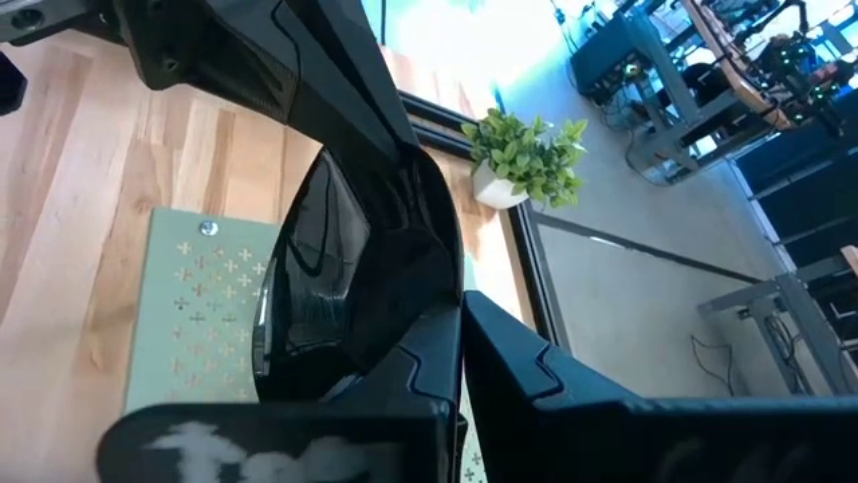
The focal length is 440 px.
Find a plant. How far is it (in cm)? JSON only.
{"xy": [531, 161], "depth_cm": 55.8}
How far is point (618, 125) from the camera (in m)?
3.468
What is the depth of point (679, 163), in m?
3.415
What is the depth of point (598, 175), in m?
2.901
